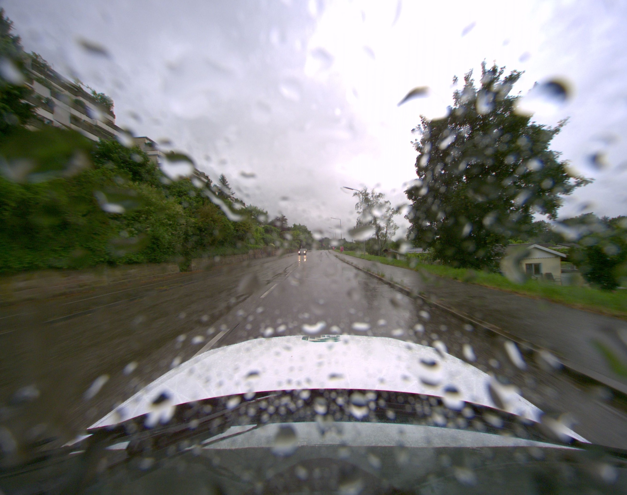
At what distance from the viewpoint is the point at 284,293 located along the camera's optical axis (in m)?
7.92

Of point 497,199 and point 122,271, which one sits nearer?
point 122,271

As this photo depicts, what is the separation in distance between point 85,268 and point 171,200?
699 cm

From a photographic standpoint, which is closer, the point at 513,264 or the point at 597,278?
the point at 597,278

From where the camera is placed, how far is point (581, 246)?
1223 centimetres

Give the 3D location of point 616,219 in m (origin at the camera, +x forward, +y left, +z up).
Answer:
(11.52, -14.66, 1.28)

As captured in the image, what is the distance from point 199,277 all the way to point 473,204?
1504 cm

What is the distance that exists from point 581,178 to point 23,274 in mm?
24814

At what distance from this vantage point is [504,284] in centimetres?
676

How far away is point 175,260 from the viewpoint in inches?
588

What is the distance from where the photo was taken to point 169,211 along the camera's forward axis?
13.8 m

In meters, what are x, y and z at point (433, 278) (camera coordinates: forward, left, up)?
(9.38, -4.63, -1.27)

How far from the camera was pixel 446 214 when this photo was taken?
1553cm

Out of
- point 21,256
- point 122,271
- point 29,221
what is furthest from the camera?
point 122,271

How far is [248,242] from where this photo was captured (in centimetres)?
3366

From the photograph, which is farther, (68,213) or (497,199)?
(497,199)

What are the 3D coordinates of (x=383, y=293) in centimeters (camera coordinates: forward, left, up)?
(757, -211, -151)

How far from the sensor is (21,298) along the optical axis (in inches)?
283

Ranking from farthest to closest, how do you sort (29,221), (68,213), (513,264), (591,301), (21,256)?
(513,264) → (68,213) → (29,221) → (21,256) → (591,301)

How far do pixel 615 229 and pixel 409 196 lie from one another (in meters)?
10.2

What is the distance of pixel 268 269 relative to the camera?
17.3 metres

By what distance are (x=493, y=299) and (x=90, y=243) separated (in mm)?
14100

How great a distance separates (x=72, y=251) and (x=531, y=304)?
1445 cm
